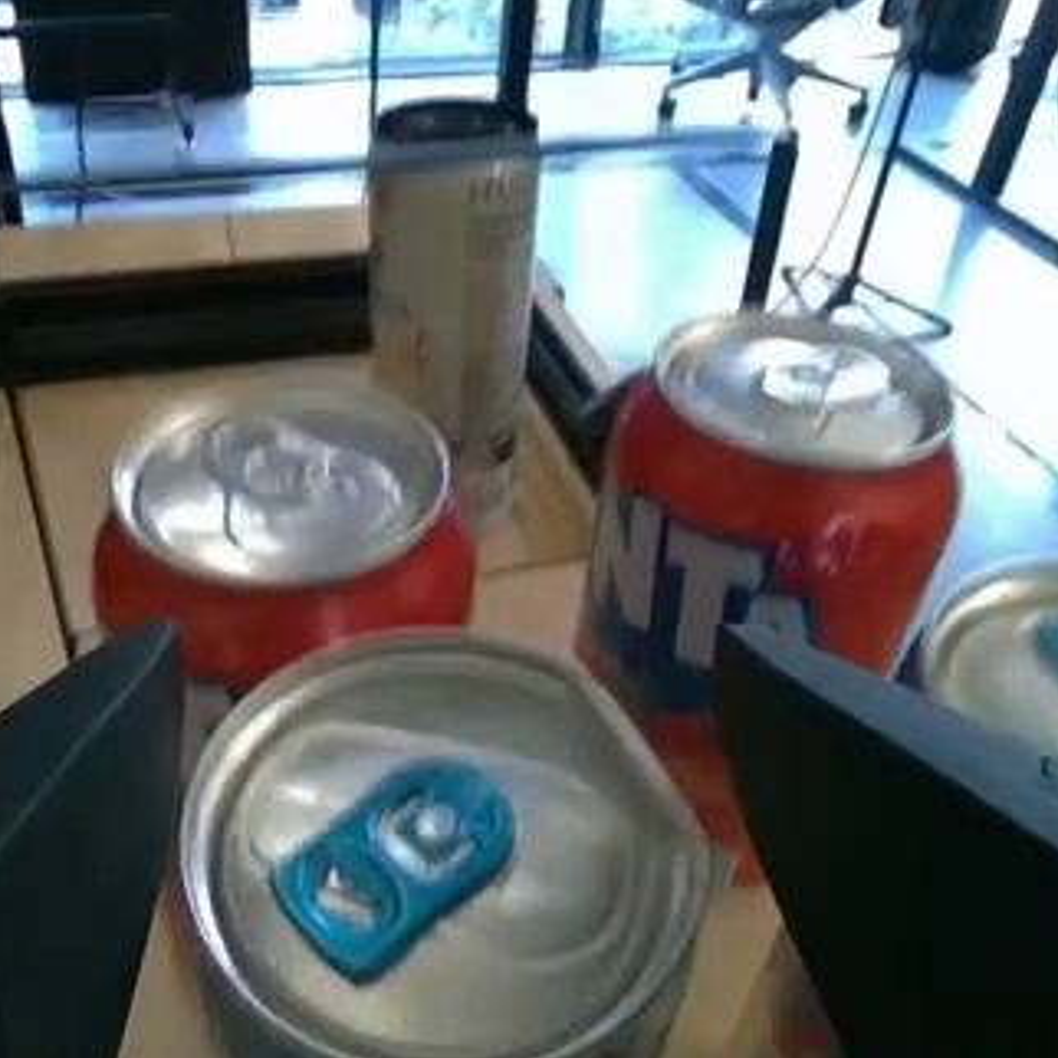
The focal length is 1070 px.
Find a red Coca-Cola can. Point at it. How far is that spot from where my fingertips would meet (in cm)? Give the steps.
Where the fingertips would meet: pixel (482, 671), depth ≈ 10.9 cm
Red Coca-Cola can: pixel (284, 540), depth ≈ 16.2 cm
Ahead = object depth - fingertip depth = 16.2 - 10.9 = 5.3 cm
Right of the fingertips ≈ -2.5 cm
Down from the fingertips ≈ -1.1 cm
Straight-line distance = √(ahead² + right² + down²) = √(5.3² + (-2.5)² + (-1.1)²) = 6.0 cm
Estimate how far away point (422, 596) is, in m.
0.164
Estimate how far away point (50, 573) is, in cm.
40.2
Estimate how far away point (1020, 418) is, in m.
2.051
